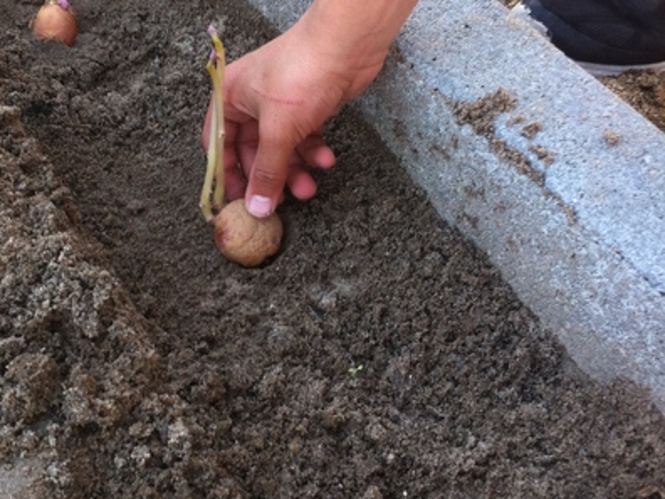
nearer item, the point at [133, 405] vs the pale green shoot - the point at [133, 405]
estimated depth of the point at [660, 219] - 57.6 cm
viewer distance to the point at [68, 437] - 54.9 cm
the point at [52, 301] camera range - 58.2 cm
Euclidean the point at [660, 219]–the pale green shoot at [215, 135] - 26.0 cm
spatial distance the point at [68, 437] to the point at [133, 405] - 3.7 cm
